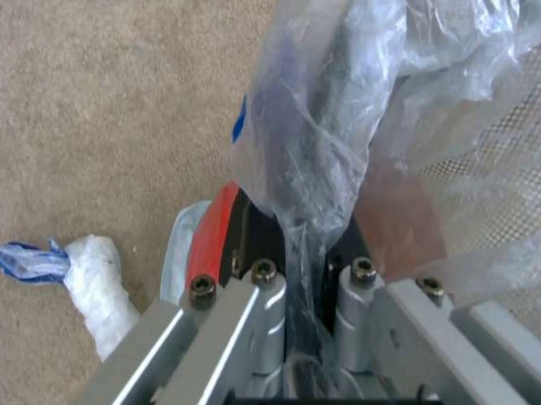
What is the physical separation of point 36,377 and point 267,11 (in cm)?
47.2

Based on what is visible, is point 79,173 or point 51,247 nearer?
point 51,247

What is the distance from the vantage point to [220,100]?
1.424 ft

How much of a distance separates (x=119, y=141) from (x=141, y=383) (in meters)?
0.38

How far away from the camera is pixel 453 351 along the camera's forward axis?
6.6cm

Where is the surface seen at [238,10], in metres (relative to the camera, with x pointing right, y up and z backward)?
(-0.048, 0.215, -0.455)

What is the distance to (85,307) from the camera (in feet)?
1.08

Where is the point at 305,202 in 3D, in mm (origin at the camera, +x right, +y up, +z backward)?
(12, 0, -108)

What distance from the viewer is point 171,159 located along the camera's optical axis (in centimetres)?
40.9

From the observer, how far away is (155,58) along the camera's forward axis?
41.8 centimetres

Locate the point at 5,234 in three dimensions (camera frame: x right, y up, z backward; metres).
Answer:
(-0.312, -0.029, -0.353)

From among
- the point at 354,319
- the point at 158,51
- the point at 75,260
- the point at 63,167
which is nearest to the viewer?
the point at 354,319

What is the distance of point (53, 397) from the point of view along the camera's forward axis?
1.144 feet

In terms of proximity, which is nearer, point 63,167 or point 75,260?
point 75,260

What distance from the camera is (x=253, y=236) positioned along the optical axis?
0.11m

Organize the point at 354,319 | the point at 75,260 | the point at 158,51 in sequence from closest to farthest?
the point at 354,319 → the point at 75,260 → the point at 158,51

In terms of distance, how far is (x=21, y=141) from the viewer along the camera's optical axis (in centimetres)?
36.8

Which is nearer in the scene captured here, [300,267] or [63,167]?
[300,267]

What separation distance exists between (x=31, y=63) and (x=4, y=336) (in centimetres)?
24.9

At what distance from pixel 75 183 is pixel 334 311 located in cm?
38.2

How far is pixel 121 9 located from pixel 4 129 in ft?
0.61

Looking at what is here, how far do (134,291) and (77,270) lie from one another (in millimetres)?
71

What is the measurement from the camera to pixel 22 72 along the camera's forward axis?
37.6 cm
